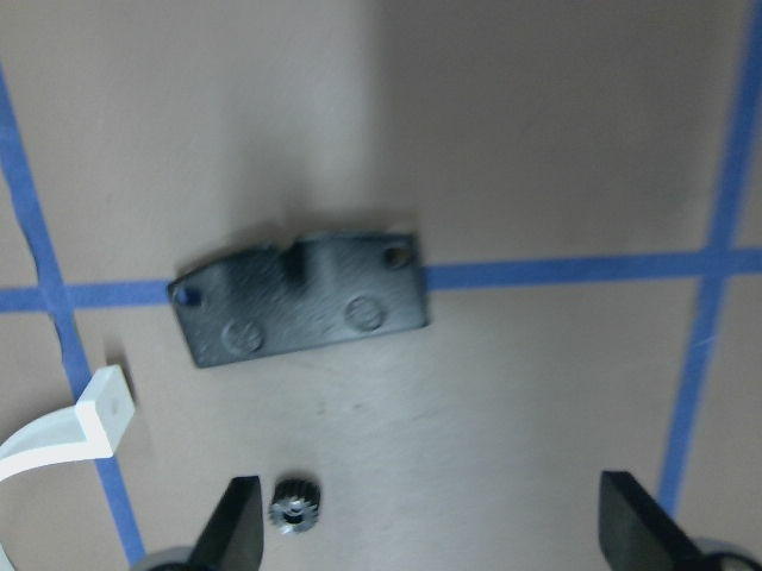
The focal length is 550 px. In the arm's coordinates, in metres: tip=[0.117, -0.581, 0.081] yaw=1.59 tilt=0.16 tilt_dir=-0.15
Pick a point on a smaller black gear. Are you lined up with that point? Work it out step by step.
Smaller black gear: at (294, 506)
Where the gripper would land: (418, 368)
Error right in the image ~ -0.059 m
Error up in the image ~ -0.071 m
Image right, in the arm's axes = (cos(yaw), sin(yaw)) = (cos(1.59), sin(1.59)) = (-0.019, 1.000)
Image up, in the arm's axes = (-sin(yaw), cos(yaw)) = (-1.000, -0.019)
Move = error right * image right + error up * image up = -0.059 * (-0.019, 1.000) + (-0.071) * (-1.000, -0.019) = (0.072, -0.058) m
Goal = tip + move = (0.117, -0.581) + (0.072, -0.058) = (0.189, -0.639) m
Distance to move = sqrt(0.072**2 + (-0.058)**2) = 0.092 m
Lined up (within 0.02 m)? 0.092 >= 0.02, so no
